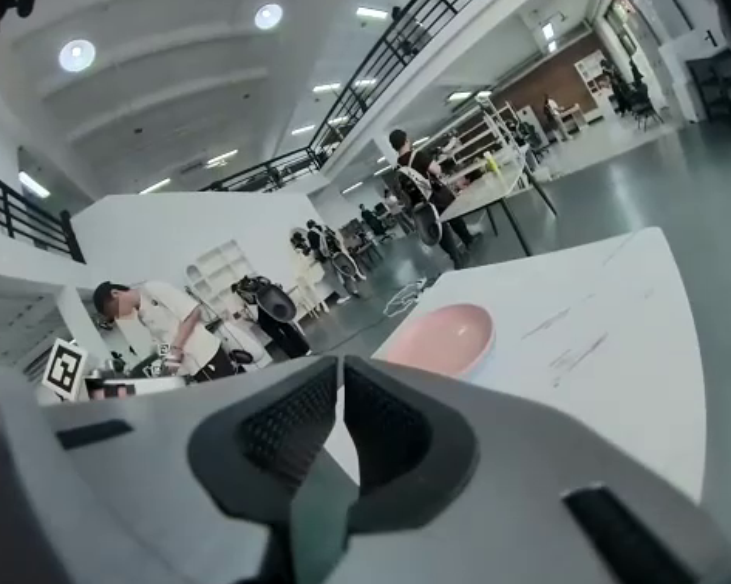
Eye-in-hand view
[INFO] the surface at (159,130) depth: 3.94 m
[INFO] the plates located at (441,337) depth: 0.59 m
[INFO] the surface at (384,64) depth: 3.25 m
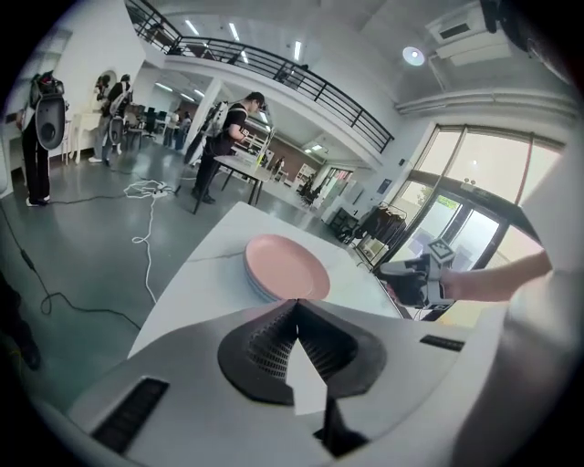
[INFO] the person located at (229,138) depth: 1.41 m
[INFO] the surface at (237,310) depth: 0.24 m
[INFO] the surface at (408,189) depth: 2.97 m
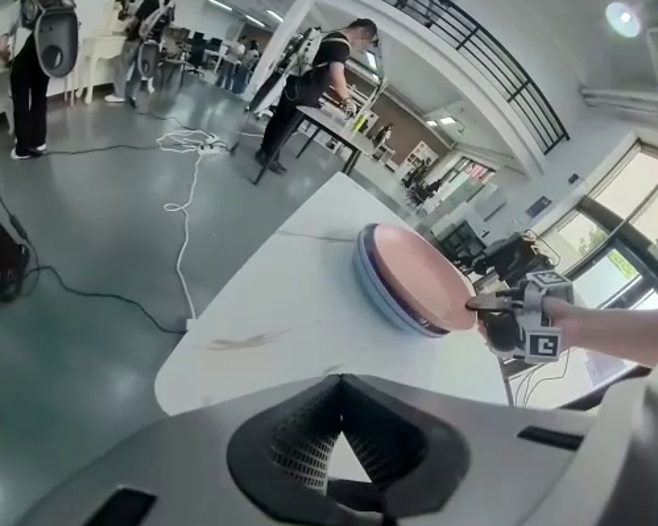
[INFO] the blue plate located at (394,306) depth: 0.27 m
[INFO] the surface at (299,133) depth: 3.55 m
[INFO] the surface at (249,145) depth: 2.13 m
